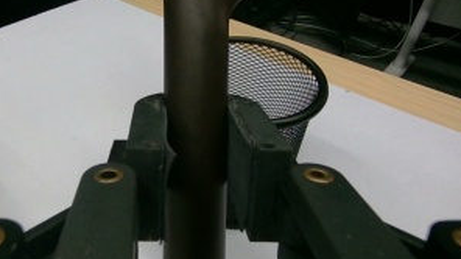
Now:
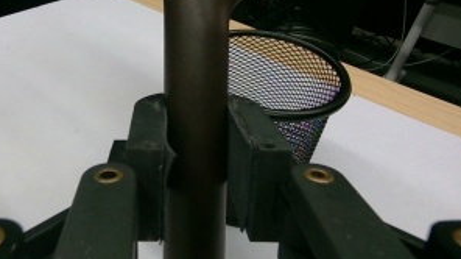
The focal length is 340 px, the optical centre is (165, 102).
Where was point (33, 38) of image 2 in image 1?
[32, 47]
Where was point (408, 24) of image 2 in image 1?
[415, 8]
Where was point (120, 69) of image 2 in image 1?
[117, 75]
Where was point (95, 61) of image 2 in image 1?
[93, 68]
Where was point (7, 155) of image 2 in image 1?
[9, 165]
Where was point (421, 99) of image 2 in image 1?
[418, 90]
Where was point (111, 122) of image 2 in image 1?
[108, 128]
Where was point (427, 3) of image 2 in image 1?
out of view
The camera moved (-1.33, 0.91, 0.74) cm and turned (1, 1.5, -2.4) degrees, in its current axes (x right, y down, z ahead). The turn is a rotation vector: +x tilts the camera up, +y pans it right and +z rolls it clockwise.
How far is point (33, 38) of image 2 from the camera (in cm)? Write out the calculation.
Match in image 1: (32, 47)
Lens distortion: small
Without the rotation = (32, 47) rotated by (-1, -1.5, 2.4) degrees = (24, 47)
Disparity in x = 24 − 33 = -9 px, too small to triangulate
Estimated depth ≈ 40.7 cm
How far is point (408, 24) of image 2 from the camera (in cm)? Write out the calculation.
Match in image 1: (415, 8)
Lens distortion: small
Without the rotation = (415, 8) rotated by (-1, -1.5, 2.4) degrees = (404, 26)
Disparity in x = 404 − 408 = -4 px, too small to triangulate
Estimated depth ≈ 153.2 cm
